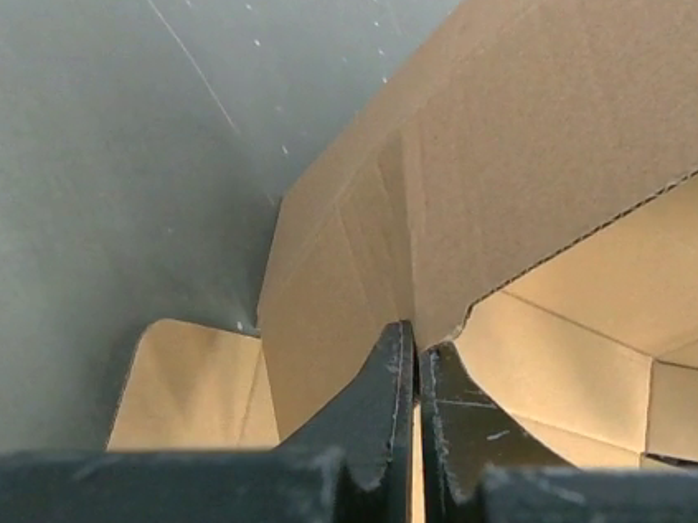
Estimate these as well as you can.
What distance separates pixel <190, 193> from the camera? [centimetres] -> Approximately 24.8 centimetres.
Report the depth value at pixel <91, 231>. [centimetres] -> I'd estimate 22.3 centimetres.
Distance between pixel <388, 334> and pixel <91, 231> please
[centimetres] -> Best guess: 12.9 centimetres.
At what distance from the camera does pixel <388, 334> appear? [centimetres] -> 13.8 centimetres or so.
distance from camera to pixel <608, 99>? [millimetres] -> Roughly 116 millimetres.
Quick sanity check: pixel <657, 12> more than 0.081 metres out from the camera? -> yes
